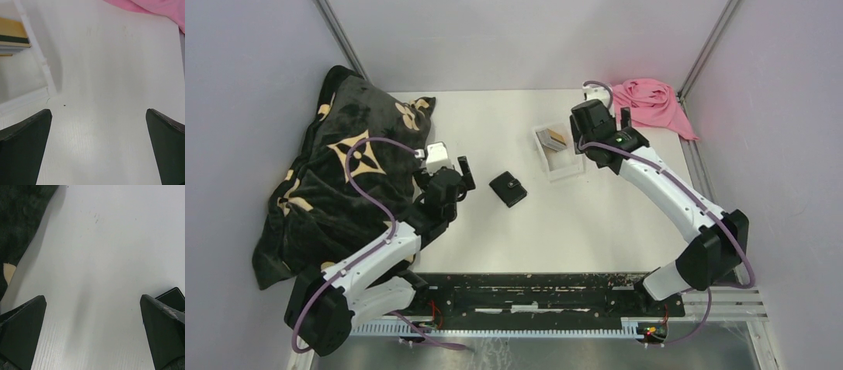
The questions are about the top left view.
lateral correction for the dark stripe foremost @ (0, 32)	left
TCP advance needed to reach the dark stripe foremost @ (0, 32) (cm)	17
